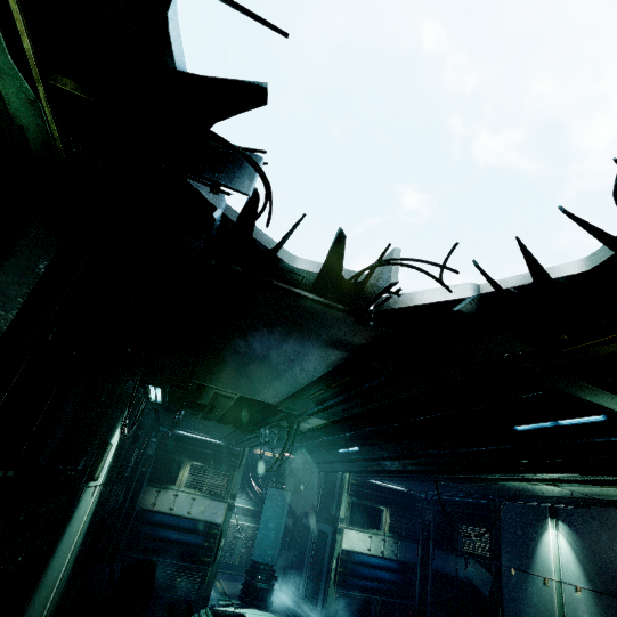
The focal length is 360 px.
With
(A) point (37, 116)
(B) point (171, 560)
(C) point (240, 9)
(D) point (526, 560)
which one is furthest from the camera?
(B) point (171, 560)

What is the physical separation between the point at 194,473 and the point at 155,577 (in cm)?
276

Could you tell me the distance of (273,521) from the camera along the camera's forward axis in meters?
13.2

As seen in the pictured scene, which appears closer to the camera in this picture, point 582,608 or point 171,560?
point 582,608

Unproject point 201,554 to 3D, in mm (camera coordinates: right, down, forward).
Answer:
(-3176, 7299, 10523)

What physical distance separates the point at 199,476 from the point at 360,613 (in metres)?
6.82

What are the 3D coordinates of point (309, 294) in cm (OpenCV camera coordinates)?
(1, -9, 265)

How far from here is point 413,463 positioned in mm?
9073

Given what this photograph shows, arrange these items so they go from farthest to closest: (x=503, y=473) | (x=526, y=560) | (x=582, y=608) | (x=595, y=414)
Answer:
(x=526, y=560)
(x=582, y=608)
(x=503, y=473)
(x=595, y=414)

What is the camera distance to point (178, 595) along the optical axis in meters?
9.89

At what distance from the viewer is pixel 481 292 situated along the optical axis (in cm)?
244

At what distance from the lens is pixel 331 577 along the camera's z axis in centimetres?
1134

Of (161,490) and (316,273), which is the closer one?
(316,273)

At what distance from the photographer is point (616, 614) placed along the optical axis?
7.21 metres

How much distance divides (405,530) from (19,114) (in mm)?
14948

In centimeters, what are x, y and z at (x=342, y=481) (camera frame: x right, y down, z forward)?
(122, 622, 1283)

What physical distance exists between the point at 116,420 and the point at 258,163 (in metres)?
5.07

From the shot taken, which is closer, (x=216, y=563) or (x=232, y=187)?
(x=232, y=187)

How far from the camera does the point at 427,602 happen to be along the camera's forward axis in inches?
457

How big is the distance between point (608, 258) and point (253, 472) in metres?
15.5

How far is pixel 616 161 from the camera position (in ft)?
5.16

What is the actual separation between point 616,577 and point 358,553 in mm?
7192

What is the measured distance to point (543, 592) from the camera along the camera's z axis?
8613 mm
